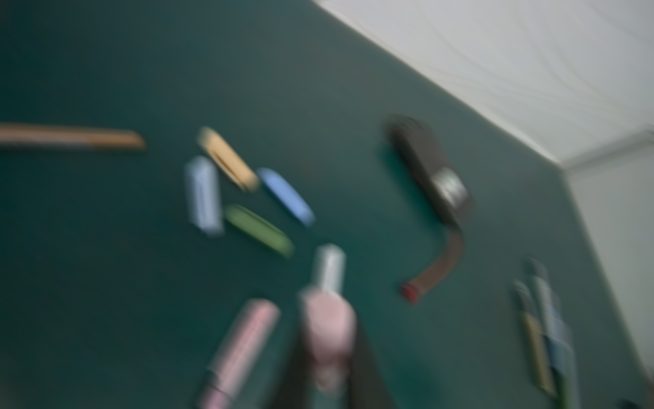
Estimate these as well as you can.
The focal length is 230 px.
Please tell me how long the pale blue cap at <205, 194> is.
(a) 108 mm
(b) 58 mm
b

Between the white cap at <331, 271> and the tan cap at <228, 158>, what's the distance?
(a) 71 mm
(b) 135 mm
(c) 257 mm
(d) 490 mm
b

